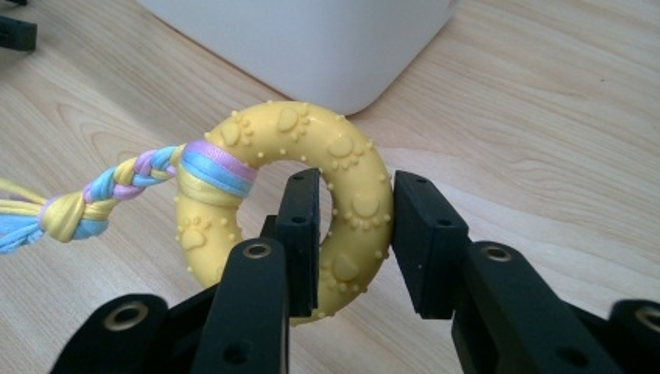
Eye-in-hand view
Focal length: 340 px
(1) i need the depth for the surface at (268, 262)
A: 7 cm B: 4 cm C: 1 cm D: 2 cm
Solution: A
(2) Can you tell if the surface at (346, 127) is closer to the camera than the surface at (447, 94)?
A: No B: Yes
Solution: B
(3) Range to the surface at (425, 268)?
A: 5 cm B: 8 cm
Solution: B
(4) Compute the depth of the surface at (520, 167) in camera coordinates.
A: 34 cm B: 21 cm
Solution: B
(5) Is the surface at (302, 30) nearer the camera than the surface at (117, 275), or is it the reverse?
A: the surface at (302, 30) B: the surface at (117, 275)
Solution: A
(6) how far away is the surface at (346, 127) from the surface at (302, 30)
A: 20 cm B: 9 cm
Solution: B
